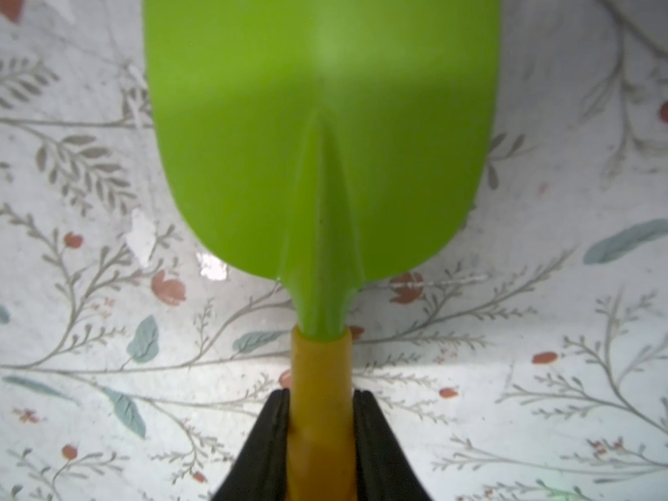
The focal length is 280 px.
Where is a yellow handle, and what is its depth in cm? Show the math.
Pixel: (321, 451)
Opposite edges: (289, 413), (352, 413)
Apparent span = 352 - 289 = 63 px
Actual span: about 1.6 cm
Depth = focal length * actual span / apparent span = 280 * 1.6 / 63 = 7.1 cm
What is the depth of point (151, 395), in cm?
11.9
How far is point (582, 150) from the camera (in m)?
0.078
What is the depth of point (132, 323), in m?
0.105
